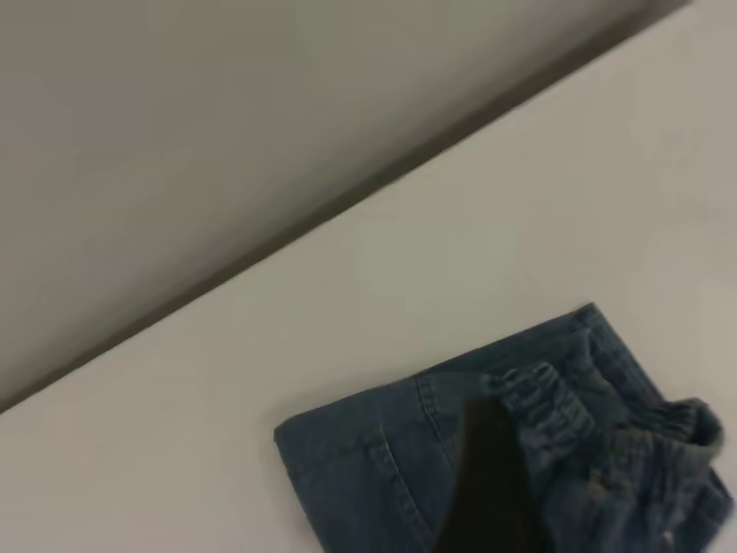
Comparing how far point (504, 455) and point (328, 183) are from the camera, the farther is point (328, 183).
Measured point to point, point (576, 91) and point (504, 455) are 604 millimeters apart.
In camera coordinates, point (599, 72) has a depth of 659 millimeters.
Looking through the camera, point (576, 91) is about 649 millimeters away.
